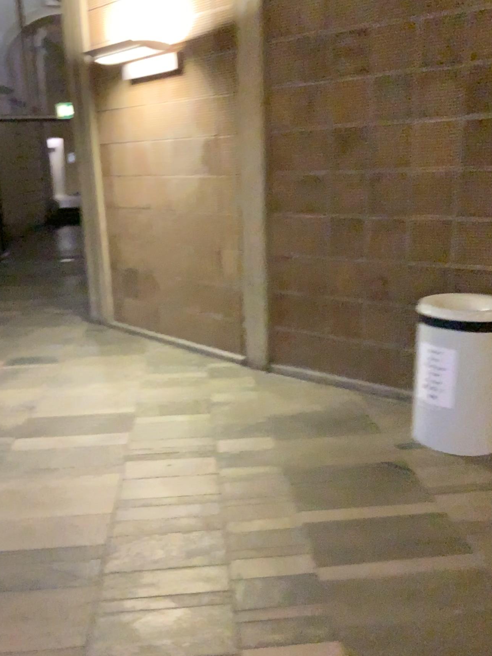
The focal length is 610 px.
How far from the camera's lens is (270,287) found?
4.03 meters

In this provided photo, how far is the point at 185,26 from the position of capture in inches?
159

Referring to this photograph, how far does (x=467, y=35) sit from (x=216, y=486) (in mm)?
2520

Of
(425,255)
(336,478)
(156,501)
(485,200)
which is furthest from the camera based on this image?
(425,255)

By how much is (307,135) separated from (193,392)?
175 centimetres

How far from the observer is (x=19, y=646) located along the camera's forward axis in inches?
72.2

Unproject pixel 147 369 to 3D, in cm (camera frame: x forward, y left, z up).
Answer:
(441, 71, -30)

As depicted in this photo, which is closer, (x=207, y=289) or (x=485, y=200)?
(x=485, y=200)

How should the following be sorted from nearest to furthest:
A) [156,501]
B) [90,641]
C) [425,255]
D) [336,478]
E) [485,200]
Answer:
[90,641] < [156,501] < [336,478] < [485,200] < [425,255]

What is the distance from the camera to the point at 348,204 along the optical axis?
3.58m

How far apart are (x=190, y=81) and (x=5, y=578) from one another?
3285mm

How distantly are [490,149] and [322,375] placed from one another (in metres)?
1.68

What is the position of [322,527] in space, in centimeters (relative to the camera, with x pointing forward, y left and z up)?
(244, -31, -80)

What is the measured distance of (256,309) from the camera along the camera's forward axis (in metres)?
4.12

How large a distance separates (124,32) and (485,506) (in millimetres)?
4026

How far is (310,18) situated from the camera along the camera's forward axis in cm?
350

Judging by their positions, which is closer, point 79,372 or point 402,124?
point 402,124

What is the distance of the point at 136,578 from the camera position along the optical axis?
2.14m

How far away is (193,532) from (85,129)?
372 centimetres

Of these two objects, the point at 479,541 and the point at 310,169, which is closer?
the point at 479,541

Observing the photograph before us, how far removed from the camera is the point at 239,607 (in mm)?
1980

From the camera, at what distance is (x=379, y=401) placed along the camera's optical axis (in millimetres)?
3709

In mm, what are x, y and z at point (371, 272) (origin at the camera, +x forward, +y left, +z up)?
(3591, -736, 327)
